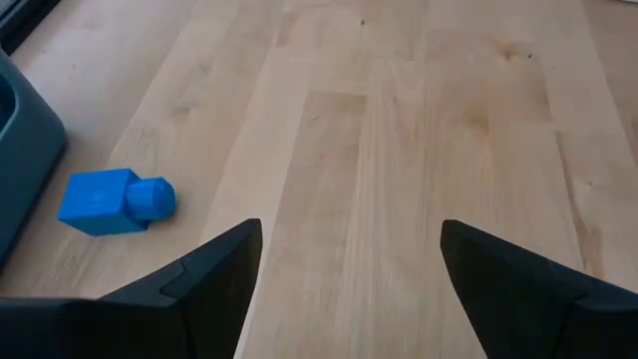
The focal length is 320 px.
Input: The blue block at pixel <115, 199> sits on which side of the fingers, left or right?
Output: From what I can see, left.
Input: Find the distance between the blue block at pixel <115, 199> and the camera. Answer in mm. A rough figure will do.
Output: Its depth is about 192 mm.
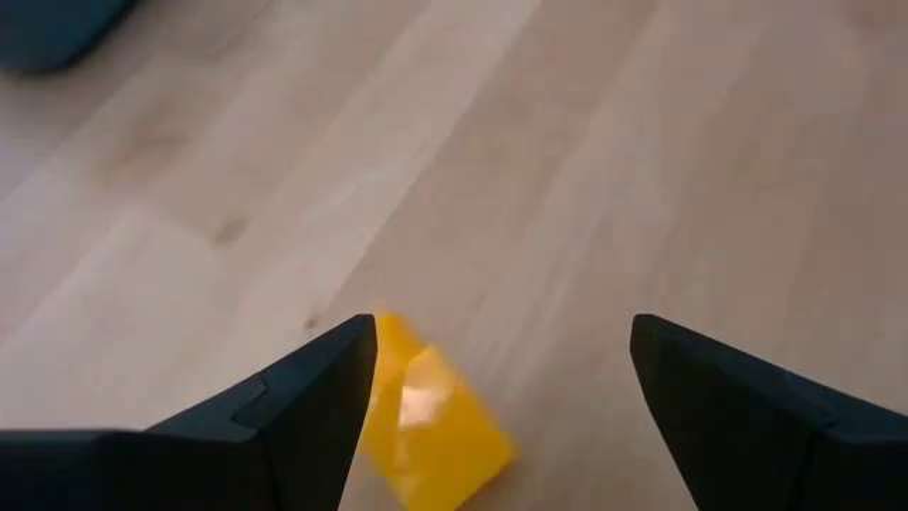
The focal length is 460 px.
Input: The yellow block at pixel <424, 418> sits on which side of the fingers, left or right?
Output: From what I can see, left.
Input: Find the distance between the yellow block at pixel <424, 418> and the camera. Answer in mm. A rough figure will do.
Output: Its depth is about 131 mm.
